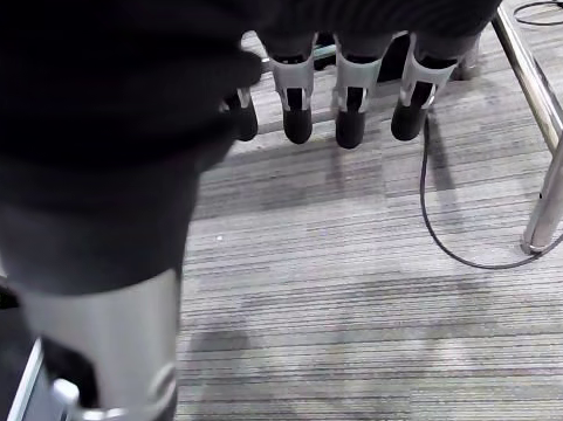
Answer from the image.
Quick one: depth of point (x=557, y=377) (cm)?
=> Around 43.2 centimeters.
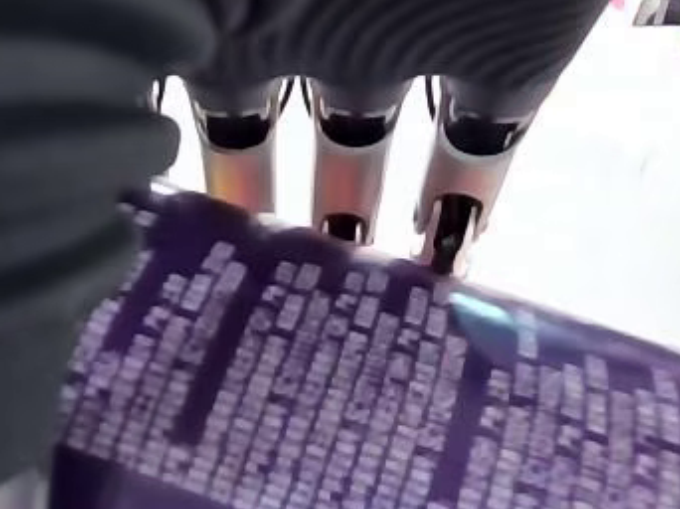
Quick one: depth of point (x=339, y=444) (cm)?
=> Around 8.4 centimeters.
